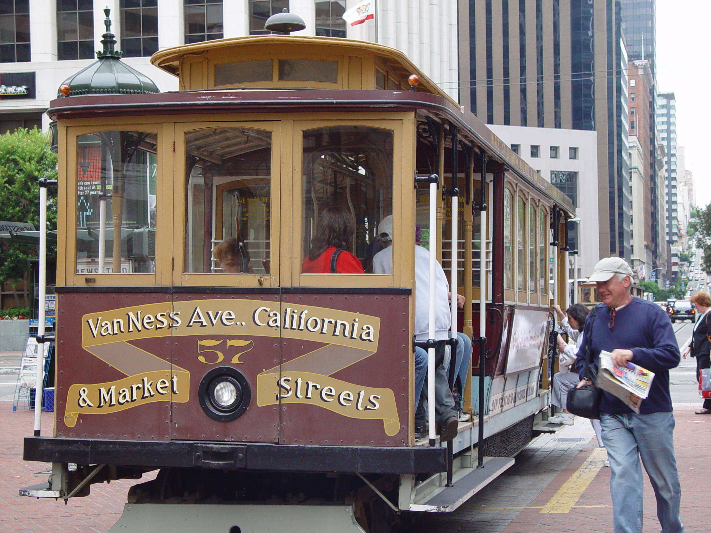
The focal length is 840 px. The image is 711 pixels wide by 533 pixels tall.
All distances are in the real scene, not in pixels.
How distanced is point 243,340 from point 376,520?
5.05 feet

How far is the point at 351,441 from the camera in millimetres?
4816

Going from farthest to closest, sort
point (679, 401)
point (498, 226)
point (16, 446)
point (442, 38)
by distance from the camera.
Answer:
point (442, 38)
point (679, 401)
point (16, 446)
point (498, 226)

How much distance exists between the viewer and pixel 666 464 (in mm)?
4840

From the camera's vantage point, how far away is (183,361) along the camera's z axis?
4965 millimetres

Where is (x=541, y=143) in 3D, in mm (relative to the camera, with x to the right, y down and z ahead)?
(17567, -11628, 79500)

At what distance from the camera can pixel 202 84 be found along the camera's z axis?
578 centimetres

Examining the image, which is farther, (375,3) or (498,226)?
(375,3)

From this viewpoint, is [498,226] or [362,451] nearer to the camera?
[362,451]

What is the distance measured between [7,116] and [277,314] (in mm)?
35112

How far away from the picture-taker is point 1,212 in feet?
101

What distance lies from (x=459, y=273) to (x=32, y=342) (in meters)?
9.20

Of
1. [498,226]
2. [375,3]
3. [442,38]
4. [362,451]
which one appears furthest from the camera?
[442,38]

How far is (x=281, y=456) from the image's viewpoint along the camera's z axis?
478 cm

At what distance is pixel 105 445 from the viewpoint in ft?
16.3

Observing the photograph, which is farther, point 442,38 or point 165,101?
point 442,38

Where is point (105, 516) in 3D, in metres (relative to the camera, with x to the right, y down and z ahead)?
(-2.08, 2.08, 6.98)

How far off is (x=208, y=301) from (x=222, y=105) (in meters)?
1.16

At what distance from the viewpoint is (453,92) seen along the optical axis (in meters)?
52.3

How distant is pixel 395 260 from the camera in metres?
4.93

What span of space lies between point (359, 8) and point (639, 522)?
12728mm

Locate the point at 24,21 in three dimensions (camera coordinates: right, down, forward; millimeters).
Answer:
(-13515, -10018, 34344)

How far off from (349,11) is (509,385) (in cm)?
1076
